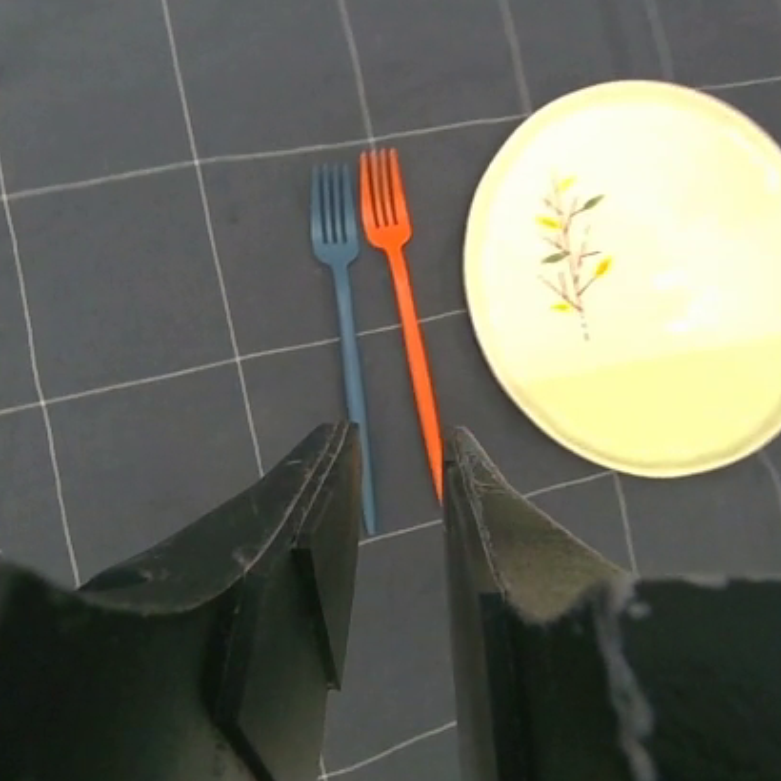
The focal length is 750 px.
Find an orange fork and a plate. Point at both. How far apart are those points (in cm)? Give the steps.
Orange fork: pixel (385, 214), depth ≈ 37.5 cm
Plate: pixel (652, 279), depth ≈ 39.6 cm
Gap in the image plane ≈ 14.4 cm
Depth gap = 39.6 − 37.5 = 2.1 cm
Distance = √(gap in the image plane² + depth gap²) = √(14.4² + 2.1²) = 14.6 cm
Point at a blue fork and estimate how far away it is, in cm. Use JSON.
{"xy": [334, 202], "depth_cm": 36.9}
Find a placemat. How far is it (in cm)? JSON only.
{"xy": [132, 84], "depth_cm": 35.8}
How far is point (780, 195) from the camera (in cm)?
41.5
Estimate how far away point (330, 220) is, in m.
0.37
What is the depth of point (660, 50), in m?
0.42
